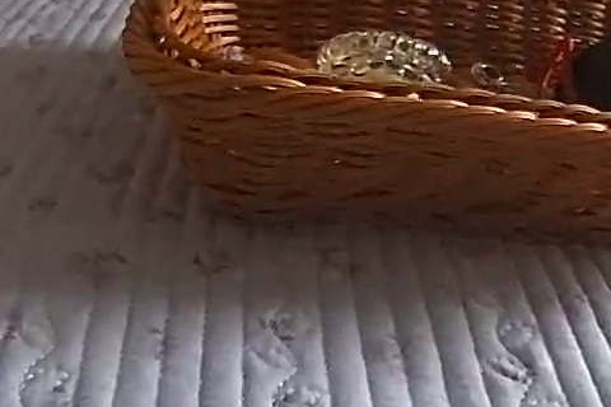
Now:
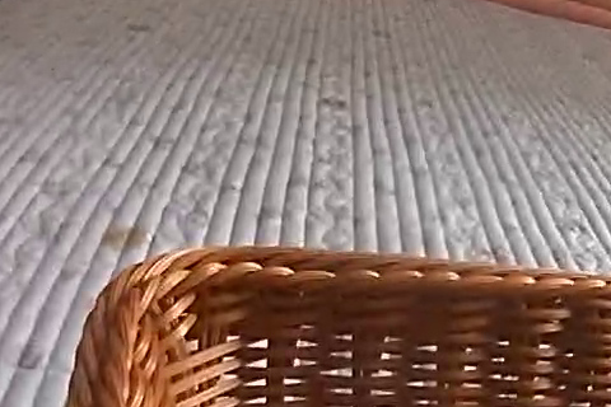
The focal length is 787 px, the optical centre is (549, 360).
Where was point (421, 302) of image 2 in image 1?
out of view
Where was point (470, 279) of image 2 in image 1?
out of view
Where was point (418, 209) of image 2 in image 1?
out of view
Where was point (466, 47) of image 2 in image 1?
out of view
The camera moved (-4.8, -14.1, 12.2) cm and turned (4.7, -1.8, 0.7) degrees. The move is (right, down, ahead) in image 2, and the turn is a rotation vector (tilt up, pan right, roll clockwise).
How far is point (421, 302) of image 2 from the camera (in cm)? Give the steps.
In image 1: out of view, so can't triangulate
Estimated depth ≈ 20.6 cm
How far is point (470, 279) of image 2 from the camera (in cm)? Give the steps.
In image 1: out of view, so can't triangulate
Estimated depth ≈ 21.0 cm
